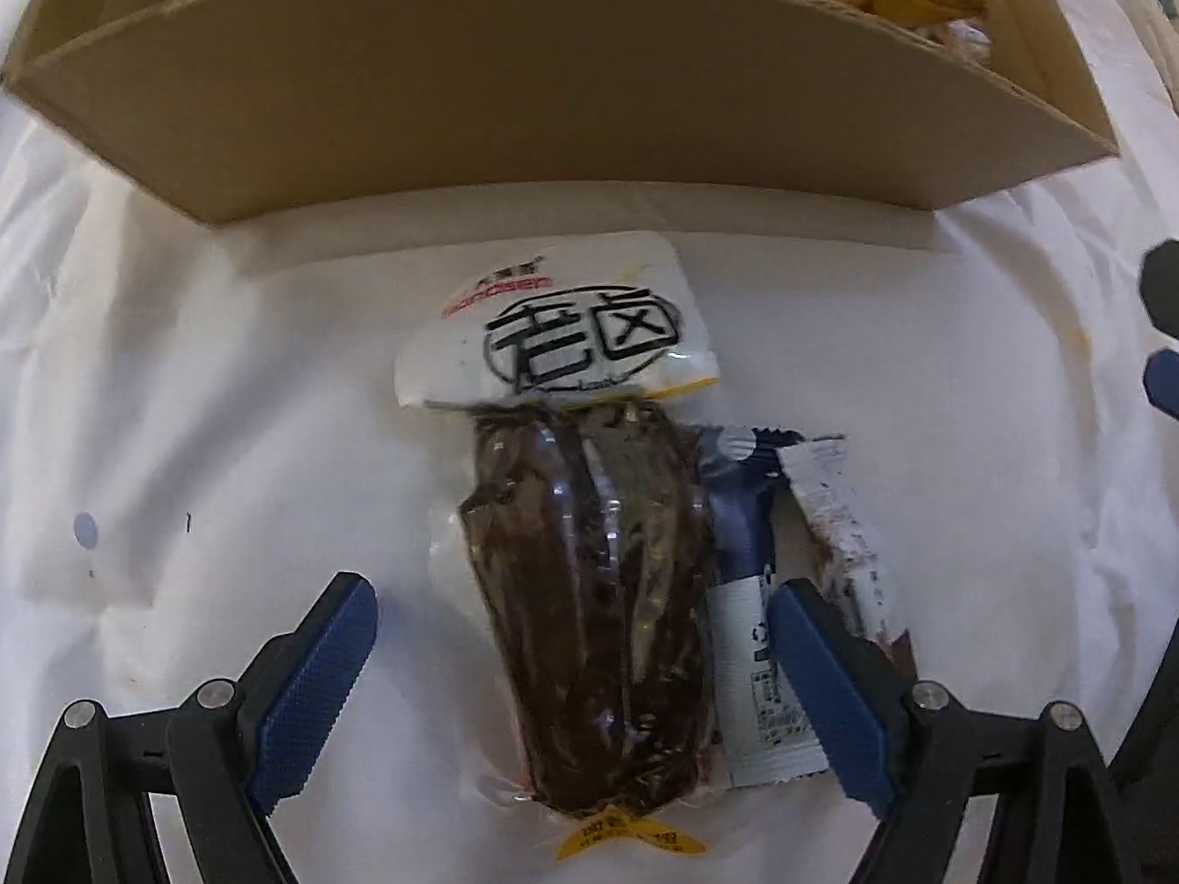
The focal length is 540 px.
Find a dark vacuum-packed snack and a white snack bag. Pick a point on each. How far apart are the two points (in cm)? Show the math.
Dark vacuum-packed snack: at (585, 516), depth ≈ 9.6 cm
White snack bag: at (590, 317), depth ≈ 11.3 cm
Offset across the image ≈ 3.9 cm
Depth offset = 11.3 − 9.6 = 1.7 cm
Distance = √(offset across the image² + depth offset²) = √(3.9² + 1.7²) = 4.3 cm
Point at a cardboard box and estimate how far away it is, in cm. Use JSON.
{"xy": [238, 99], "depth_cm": 7.1}
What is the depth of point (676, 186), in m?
0.143
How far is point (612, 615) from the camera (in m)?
0.094
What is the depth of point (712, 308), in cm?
13.7
